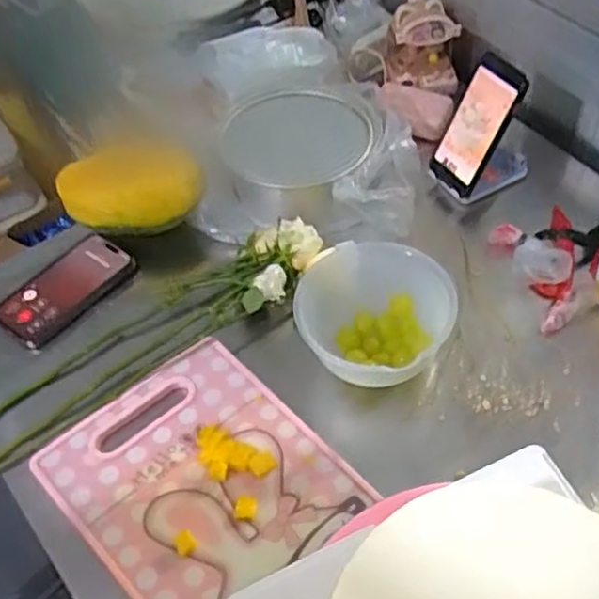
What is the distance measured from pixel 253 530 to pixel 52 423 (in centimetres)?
25.9

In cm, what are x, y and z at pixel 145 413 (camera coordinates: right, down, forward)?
(-15.6, 11.8, 72.5)

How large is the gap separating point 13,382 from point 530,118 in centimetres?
76.1

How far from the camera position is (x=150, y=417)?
0.72 meters

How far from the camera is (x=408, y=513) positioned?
398 millimetres

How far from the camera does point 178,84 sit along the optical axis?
1.07m

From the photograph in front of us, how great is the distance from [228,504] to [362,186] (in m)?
0.39

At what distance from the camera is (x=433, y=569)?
0.37 meters

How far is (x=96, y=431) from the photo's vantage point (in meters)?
0.71

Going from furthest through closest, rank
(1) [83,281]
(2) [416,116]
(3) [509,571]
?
(2) [416,116] > (1) [83,281] > (3) [509,571]

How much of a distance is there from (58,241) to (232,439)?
0.38 meters

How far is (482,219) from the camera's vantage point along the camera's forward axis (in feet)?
2.98

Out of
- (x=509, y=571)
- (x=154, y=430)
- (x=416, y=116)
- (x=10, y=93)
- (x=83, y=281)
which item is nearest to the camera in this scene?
(x=509, y=571)

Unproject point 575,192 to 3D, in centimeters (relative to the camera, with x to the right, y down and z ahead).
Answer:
(38.3, -14.8, 95.2)

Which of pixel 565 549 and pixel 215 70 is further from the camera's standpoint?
pixel 215 70

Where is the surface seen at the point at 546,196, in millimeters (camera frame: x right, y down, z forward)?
(347, -144, 966)

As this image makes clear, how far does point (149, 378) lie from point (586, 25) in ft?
2.35

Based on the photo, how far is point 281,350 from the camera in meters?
0.80

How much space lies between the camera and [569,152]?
0.97 m

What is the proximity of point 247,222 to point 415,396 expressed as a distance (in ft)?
0.98

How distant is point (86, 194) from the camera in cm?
86.3

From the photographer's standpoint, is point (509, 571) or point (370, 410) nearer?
point (509, 571)

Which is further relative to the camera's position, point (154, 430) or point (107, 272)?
point (107, 272)
